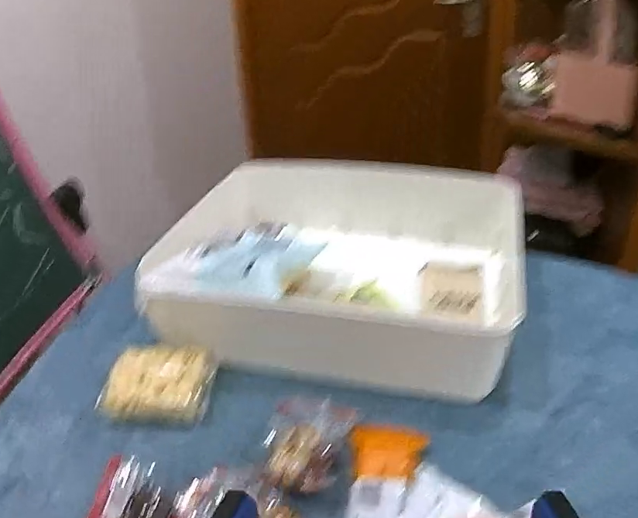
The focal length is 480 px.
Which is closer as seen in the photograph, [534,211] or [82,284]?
[82,284]

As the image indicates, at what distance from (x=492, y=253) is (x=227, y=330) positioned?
30.3 cm

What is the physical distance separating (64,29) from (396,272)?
1032 millimetres

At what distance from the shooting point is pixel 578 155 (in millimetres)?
1181

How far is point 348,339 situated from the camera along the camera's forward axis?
0.33 meters

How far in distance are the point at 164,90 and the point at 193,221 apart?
3.400ft

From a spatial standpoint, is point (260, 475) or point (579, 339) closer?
point (260, 475)

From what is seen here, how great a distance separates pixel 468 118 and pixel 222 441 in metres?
1.35

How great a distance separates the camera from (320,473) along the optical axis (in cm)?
27.7

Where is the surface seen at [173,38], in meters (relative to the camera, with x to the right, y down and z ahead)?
(-0.456, -0.690, 1.294)

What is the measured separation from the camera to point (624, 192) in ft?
2.70

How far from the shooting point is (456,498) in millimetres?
221

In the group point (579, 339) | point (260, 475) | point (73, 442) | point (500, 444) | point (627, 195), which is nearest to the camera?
point (260, 475)

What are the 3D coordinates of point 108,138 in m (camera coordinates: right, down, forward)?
(-0.566, -0.349, 1.167)

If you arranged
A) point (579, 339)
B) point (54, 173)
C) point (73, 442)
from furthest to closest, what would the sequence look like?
point (54, 173) → point (579, 339) → point (73, 442)

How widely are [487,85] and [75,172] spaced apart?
1168 mm

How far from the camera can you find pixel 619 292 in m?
0.43

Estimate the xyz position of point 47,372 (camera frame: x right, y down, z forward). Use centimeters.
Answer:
(-28.5, 9.8, 42.4)

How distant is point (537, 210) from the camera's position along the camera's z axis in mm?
1076

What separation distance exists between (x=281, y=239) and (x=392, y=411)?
0.20 metres

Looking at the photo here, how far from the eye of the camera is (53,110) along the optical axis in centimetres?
97.7

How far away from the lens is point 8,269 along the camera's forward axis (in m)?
0.68

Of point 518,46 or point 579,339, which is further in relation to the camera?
point 518,46
